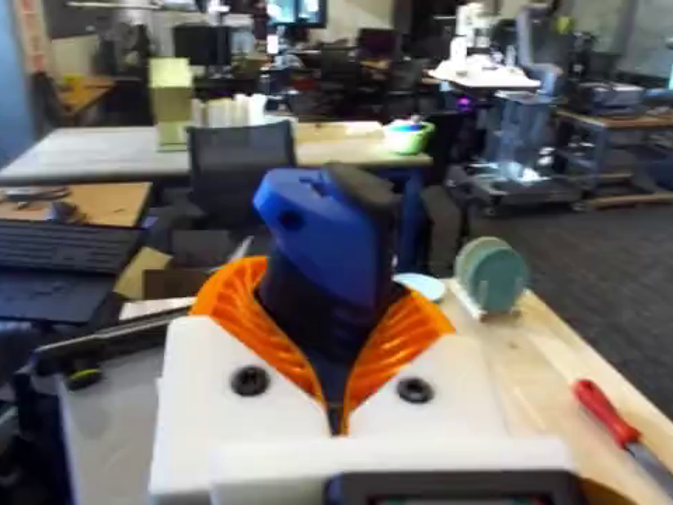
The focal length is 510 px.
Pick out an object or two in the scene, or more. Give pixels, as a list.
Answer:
- blue screwdriver [321,240]

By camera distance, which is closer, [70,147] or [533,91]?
[70,147]

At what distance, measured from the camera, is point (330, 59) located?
200.93 inches

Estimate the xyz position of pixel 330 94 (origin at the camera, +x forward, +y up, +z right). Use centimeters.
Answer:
(439.9, 136.1, -5.5)

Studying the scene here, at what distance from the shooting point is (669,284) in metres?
2.58

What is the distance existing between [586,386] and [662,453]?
112 millimetres

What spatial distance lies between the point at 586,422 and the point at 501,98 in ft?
10.84

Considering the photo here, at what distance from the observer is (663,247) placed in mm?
2978

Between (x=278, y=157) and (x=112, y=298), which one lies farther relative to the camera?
(x=278, y=157)

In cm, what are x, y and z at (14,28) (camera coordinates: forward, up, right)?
(211.4, 94.1, -135.1)

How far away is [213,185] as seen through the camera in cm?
192.0

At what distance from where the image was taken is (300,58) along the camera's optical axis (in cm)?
507.8

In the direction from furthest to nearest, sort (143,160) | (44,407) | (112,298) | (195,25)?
(195,25)
(143,160)
(112,298)
(44,407)

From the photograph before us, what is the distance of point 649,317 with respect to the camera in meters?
2.31

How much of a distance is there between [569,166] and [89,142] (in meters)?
3.10

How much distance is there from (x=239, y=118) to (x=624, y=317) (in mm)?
1904

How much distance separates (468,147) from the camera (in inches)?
150.92

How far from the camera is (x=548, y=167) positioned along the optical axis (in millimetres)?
3711
